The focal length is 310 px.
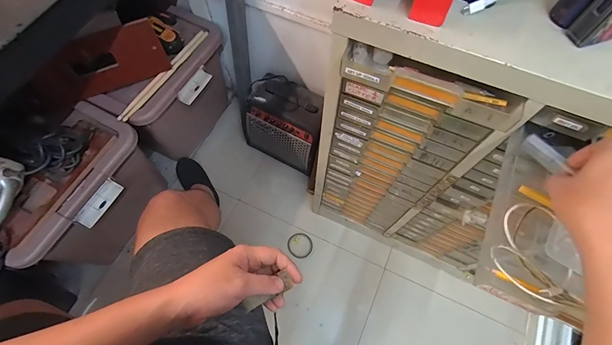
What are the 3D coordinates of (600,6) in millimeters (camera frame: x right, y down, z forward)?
(305, -172, 319)

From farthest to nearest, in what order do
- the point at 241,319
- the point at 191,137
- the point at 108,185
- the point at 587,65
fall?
the point at 191,137 → the point at 108,185 → the point at 241,319 → the point at 587,65

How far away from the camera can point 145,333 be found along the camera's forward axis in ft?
1.131

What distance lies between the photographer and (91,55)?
2.853 feet

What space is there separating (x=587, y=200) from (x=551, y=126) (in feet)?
0.498

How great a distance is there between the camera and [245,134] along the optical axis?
1.207 meters

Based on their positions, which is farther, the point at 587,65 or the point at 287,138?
the point at 287,138

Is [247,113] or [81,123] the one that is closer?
[81,123]

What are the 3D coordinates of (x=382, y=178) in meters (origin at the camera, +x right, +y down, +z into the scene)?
(0.178, 0.014, 0.714)

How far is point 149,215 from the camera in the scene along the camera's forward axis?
59.6 centimetres

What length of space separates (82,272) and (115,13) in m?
0.827

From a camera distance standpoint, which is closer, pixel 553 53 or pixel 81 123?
pixel 553 53

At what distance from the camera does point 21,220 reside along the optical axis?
740mm

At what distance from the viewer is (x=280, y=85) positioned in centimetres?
109.3

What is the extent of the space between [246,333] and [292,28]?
84.9 cm

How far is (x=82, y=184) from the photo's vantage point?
0.797 meters

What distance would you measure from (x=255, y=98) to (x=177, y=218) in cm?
59.5

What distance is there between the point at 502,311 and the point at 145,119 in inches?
50.92

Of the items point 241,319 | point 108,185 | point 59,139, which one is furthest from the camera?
point 108,185

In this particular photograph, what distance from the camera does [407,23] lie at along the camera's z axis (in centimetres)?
36.9

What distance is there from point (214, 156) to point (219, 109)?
0.205 metres

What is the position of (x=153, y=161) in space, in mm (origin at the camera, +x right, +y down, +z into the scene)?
(-623, -47, 1262)

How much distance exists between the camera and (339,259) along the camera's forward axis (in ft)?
3.593
